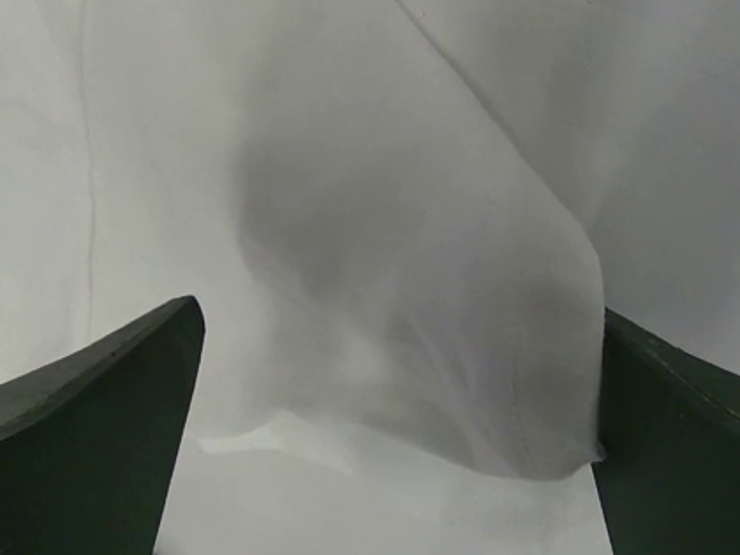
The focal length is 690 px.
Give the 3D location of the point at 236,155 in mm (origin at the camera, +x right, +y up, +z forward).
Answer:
(-31, 29, 162)

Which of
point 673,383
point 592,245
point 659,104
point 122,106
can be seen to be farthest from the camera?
point 122,106

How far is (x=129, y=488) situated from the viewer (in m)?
0.114

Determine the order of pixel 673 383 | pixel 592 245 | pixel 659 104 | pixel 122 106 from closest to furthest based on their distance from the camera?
pixel 673 383
pixel 659 104
pixel 592 245
pixel 122 106

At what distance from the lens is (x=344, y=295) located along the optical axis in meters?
0.170

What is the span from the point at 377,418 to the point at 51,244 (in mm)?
122

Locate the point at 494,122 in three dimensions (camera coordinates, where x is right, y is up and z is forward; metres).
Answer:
(0.024, 0.030, 0.132)

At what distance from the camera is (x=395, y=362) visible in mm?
173

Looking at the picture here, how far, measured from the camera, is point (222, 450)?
0.825 ft

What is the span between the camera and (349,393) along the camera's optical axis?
19.4cm

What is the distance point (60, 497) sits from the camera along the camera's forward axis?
91 millimetres

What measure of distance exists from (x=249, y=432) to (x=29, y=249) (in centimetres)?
9.7

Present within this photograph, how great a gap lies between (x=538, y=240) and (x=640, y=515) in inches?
2.05

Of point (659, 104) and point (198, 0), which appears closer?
point (659, 104)

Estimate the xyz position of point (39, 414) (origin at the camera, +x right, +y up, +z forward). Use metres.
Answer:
(-0.041, -0.017, 0.087)

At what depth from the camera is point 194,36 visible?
0.152 m

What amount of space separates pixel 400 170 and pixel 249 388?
0.337 ft

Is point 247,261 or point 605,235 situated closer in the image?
point 605,235

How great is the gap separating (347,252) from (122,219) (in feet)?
0.261

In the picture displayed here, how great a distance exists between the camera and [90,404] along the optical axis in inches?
3.88

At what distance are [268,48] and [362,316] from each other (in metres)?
0.067

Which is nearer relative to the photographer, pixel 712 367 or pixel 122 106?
pixel 712 367

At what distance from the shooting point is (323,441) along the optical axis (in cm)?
21.9
